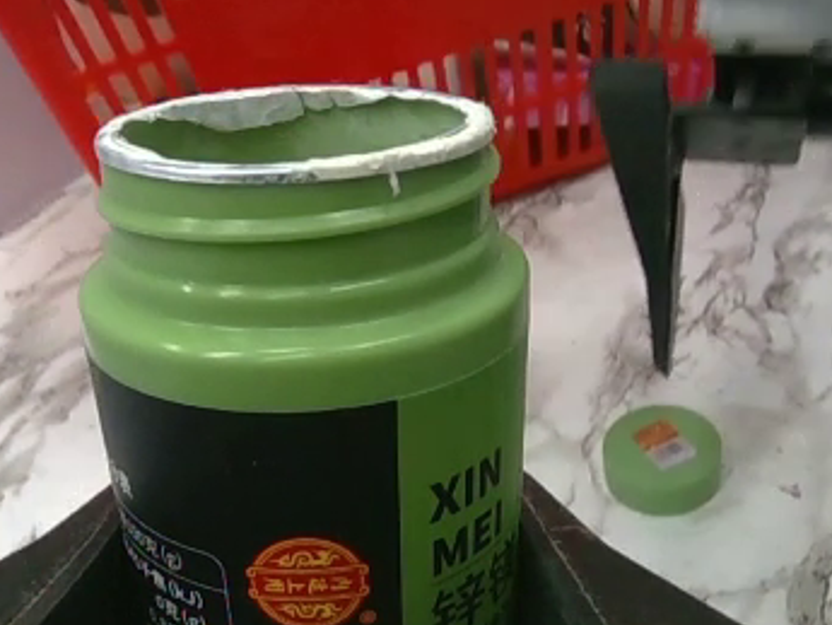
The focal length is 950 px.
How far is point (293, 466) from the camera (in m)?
0.089
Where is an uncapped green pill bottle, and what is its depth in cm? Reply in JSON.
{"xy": [295, 515], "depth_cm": 9.1}
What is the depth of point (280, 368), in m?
0.084
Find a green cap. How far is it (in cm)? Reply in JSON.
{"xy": [664, 459], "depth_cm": 39.8}
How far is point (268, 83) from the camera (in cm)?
49.3
